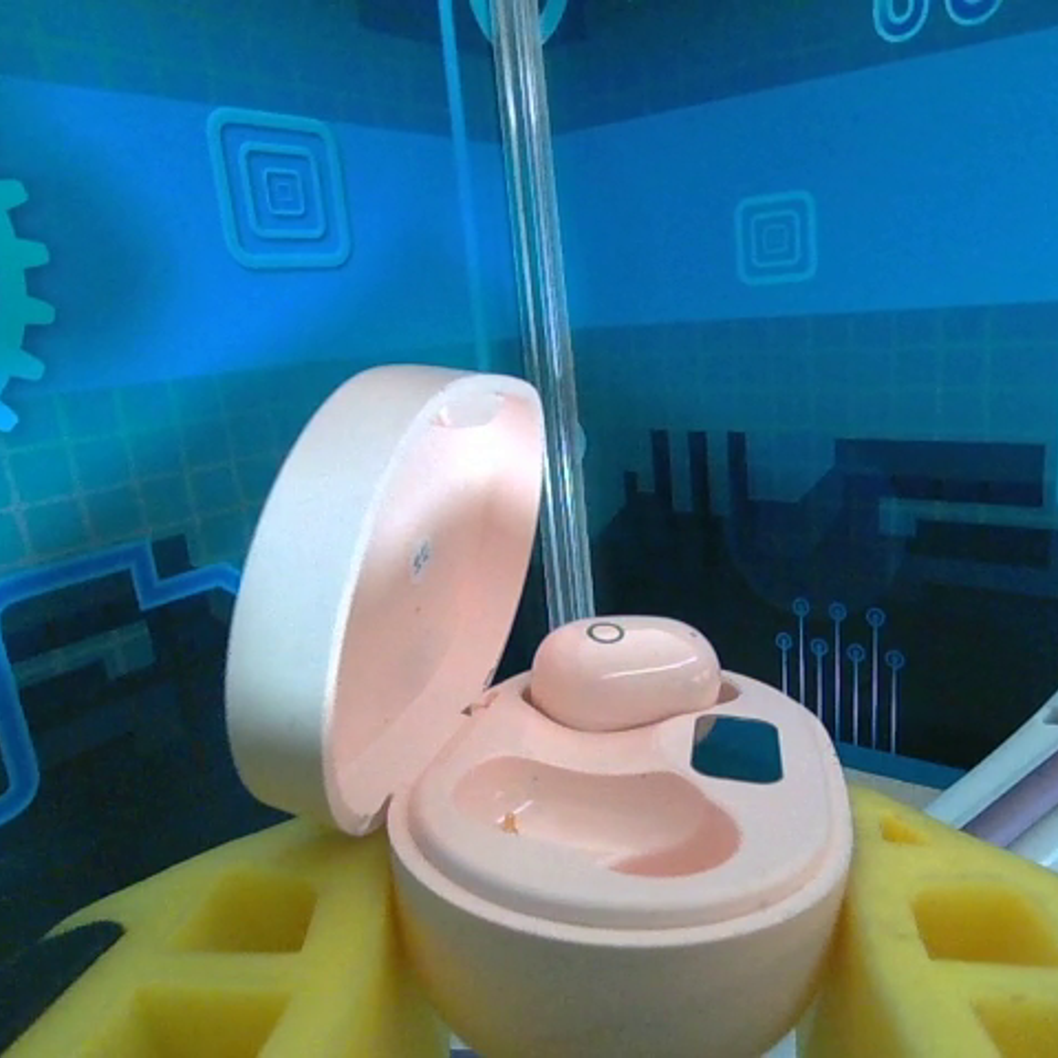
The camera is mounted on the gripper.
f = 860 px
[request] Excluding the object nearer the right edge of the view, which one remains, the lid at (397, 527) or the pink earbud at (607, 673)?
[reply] the lid
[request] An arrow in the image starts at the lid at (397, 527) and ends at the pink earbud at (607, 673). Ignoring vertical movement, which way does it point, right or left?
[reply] right
